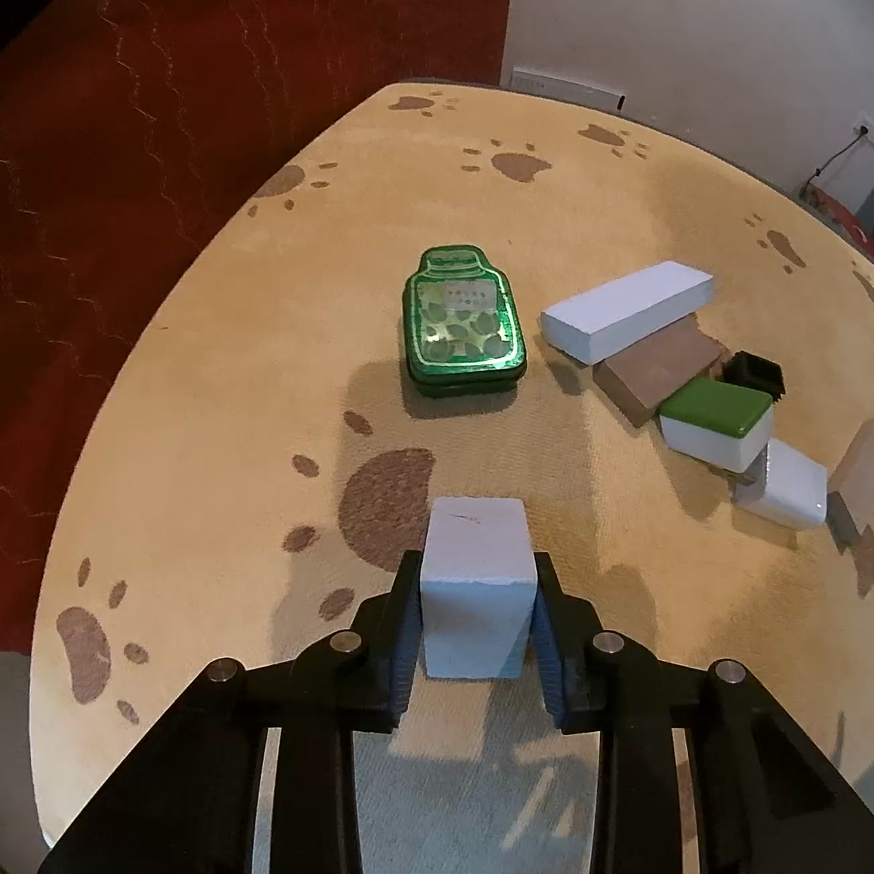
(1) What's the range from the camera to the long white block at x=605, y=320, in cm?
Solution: 14.6 centimetres.
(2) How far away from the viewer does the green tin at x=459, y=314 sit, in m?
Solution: 0.146 metres.
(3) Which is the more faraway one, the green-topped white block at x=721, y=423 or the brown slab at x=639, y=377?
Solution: The brown slab.
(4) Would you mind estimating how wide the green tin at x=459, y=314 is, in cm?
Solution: 4.2 centimetres.
